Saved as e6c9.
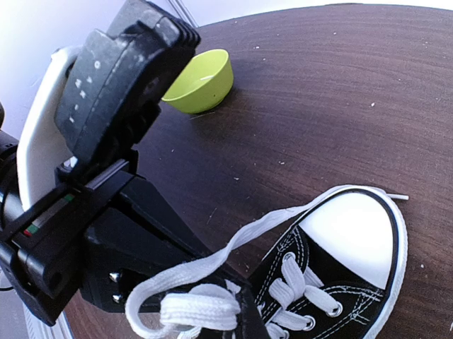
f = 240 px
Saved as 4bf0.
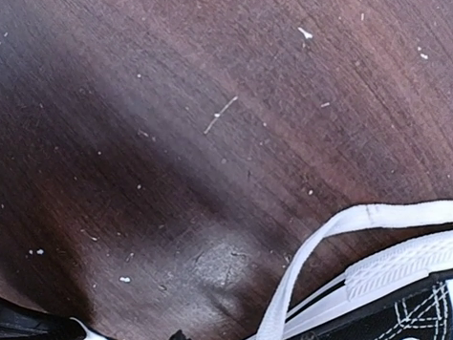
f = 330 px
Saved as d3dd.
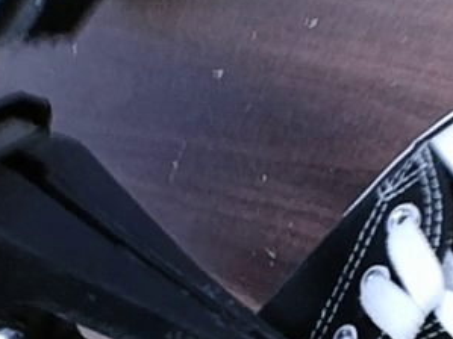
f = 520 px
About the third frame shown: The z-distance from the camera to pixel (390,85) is 7.1 inches.
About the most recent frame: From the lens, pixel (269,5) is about 9.0 inches away.
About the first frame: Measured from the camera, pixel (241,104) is 12.1 inches away.
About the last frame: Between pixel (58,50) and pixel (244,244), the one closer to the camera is pixel (244,244).
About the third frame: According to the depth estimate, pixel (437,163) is 4.8 inches from the camera.
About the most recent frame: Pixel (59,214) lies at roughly 3.5 inches from the camera.
